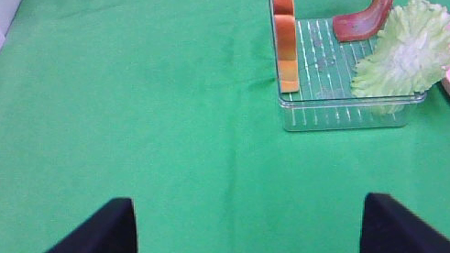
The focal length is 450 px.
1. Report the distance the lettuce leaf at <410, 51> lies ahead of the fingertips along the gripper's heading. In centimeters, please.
Roughly 32.7 centimeters.
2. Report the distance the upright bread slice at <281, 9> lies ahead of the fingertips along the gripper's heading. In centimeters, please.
Roughly 30.6 centimeters.
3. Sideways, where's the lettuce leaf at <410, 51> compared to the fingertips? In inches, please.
Best guess: 6.4 inches to the right.
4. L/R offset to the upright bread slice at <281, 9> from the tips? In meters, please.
Approximately 0.036 meters to the right.
